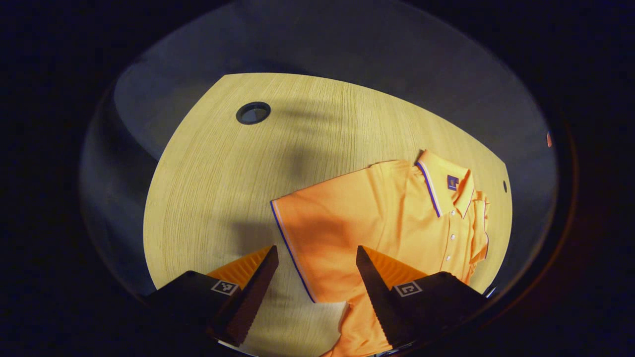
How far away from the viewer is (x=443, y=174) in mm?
222

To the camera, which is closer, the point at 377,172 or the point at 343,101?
the point at 377,172

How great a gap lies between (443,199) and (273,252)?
266 mm

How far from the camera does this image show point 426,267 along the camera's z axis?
16.7 cm

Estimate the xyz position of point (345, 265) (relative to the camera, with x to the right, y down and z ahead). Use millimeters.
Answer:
(34, 114, 163)

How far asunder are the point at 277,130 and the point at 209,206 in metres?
0.15

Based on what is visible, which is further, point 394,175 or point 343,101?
point 343,101

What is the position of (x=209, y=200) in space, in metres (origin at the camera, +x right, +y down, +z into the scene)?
(-0.140, 0.027, 0.170)

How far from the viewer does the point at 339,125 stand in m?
0.23

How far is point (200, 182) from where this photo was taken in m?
0.17

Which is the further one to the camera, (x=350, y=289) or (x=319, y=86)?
(x=319, y=86)

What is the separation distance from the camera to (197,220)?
0.16 m

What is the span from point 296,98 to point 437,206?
0.31 metres

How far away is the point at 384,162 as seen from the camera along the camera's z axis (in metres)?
0.21

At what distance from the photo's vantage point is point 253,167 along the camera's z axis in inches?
7.52

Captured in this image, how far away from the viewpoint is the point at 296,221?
0.573 ft

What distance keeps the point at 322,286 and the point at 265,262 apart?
0.09m

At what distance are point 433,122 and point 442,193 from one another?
0.634ft

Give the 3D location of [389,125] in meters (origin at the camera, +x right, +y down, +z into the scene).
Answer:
(0.124, -0.110, 0.239)

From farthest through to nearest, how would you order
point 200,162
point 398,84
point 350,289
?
1. point 398,84
2. point 200,162
3. point 350,289

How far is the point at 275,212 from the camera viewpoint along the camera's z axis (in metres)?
0.17

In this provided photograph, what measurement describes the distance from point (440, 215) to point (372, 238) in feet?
0.43

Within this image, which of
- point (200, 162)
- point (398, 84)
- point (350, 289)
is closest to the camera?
point (350, 289)
